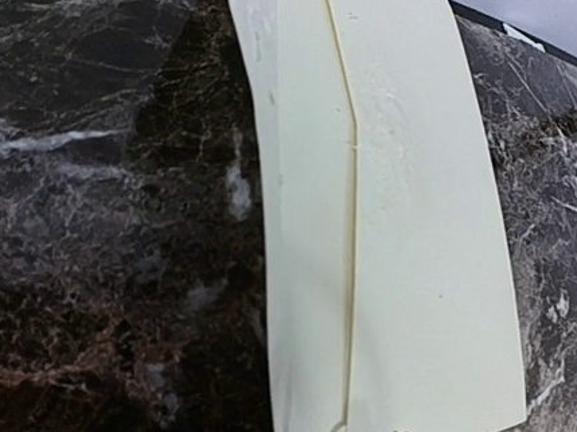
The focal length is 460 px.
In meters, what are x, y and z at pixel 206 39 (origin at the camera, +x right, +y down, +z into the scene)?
(-0.026, -0.055, 0.137)

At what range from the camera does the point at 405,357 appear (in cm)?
13.7

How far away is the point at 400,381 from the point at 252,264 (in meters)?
0.059

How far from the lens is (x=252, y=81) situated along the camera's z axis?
0.141 metres

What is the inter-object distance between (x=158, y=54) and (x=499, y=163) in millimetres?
162

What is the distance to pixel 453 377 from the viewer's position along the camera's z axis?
0.145m

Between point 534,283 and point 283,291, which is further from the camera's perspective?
point 534,283

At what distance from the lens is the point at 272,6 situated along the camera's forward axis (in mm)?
146

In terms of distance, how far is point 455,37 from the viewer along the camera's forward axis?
0.217 meters

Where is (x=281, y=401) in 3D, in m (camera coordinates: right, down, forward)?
(-0.002, 0.047, 0.112)

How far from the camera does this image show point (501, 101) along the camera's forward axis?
0.228 m

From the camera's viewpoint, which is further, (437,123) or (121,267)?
(437,123)

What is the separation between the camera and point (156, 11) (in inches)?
5.15

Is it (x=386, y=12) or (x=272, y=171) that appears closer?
(x=272, y=171)

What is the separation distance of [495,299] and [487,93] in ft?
0.371

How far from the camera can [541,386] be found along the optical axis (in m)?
0.175

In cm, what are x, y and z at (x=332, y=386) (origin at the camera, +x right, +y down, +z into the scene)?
(1.2, 4.7, 12.1)

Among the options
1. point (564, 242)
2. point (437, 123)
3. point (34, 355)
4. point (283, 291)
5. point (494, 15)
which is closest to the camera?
point (34, 355)

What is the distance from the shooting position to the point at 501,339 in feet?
0.541

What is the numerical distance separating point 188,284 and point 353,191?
0.199 feet

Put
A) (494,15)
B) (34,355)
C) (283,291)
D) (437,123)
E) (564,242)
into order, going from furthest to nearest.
1. (494,15)
2. (564,242)
3. (437,123)
4. (283,291)
5. (34,355)

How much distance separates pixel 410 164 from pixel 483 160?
52 mm

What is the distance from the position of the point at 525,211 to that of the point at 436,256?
0.270ft
